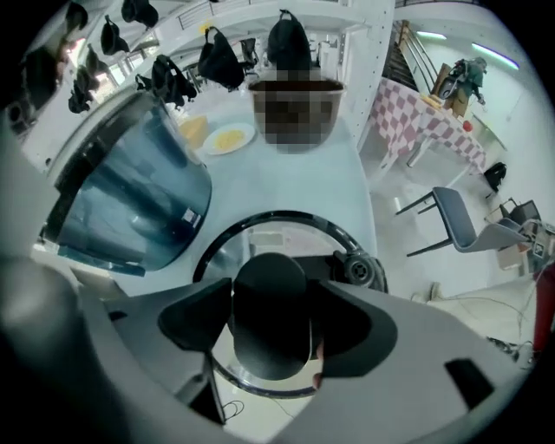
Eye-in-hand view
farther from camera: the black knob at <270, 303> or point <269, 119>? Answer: point <269, 119>
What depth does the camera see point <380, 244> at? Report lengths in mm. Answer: 820mm
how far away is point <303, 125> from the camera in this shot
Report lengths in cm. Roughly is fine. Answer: 22cm
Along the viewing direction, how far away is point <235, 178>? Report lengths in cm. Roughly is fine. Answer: 26cm
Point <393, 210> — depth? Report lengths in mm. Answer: 908mm
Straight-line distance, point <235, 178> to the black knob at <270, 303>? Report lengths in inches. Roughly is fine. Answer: 9in
